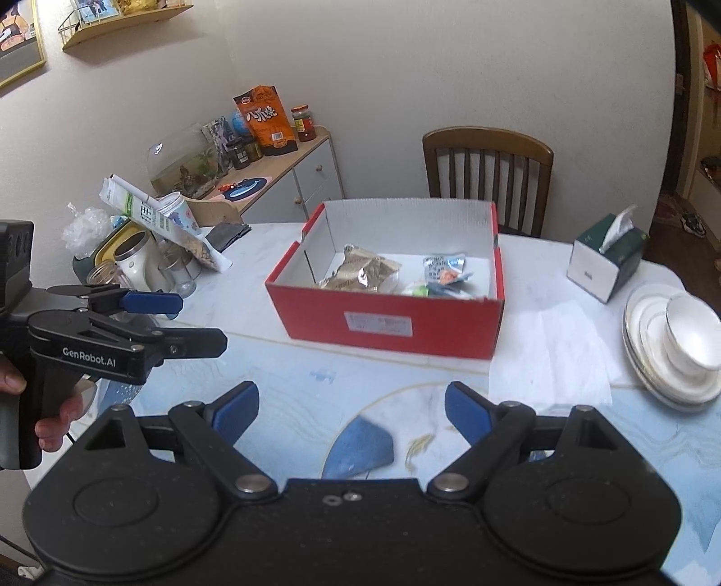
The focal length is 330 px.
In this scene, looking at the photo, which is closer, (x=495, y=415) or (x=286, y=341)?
(x=495, y=415)

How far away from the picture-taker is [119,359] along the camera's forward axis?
13.5cm

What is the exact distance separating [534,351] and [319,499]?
16.02 inches

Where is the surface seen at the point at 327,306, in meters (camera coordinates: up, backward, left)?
(0.002, -0.400, 0.031)

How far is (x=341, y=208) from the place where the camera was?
1.766ft

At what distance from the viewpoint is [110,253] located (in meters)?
0.590

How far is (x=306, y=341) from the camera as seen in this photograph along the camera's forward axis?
47.7cm

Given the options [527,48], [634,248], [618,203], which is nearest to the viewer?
[634,248]

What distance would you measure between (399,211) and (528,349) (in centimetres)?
28.4

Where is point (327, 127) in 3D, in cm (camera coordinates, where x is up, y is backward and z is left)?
(69.3, -115.5, 9.9)

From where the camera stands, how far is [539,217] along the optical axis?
996mm

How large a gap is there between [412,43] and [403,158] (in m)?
0.447

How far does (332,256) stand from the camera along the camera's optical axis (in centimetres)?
60.0

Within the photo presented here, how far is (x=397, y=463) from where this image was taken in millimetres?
329

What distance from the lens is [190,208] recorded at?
80.3cm

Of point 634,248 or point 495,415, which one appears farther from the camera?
point 634,248

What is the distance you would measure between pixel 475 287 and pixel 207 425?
1.550 feet
